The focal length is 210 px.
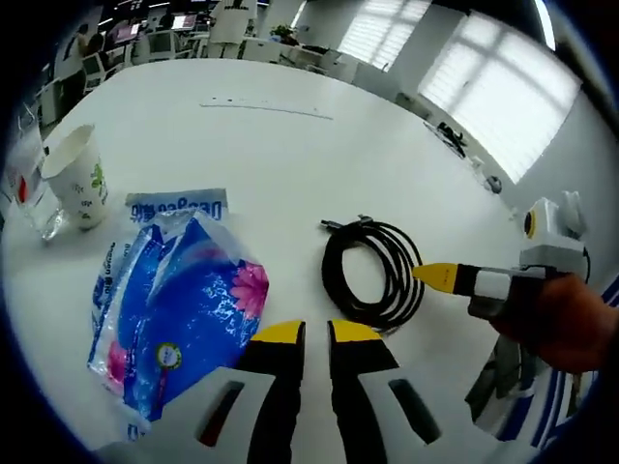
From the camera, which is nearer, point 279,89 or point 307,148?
point 307,148

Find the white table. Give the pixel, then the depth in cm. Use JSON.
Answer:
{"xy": [290, 145], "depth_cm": 28.7}

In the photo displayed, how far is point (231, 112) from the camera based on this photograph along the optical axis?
292mm

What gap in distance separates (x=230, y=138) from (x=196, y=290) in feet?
0.718

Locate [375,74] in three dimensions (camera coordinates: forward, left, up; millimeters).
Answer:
(1315, -505, 1333)

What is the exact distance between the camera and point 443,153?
0.761 m

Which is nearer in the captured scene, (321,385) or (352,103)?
(321,385)

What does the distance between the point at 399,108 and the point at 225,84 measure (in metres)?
1.084

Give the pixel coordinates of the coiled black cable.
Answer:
(372, 274)

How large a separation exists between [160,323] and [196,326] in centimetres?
2.5

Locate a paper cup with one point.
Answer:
[79,179]

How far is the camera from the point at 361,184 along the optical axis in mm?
293

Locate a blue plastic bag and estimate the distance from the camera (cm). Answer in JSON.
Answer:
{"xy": [173, 309], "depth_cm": 9.5}

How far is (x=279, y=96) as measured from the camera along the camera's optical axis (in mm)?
407

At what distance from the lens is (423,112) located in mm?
1991

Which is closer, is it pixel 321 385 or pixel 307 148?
pixel 321 385

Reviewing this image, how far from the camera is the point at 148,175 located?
0.537 ft

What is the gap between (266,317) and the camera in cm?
14.2

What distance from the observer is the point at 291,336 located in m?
0.089

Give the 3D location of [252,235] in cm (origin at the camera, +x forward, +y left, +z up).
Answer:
(17.8, 5.7, -0.4)

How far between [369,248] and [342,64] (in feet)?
11.362
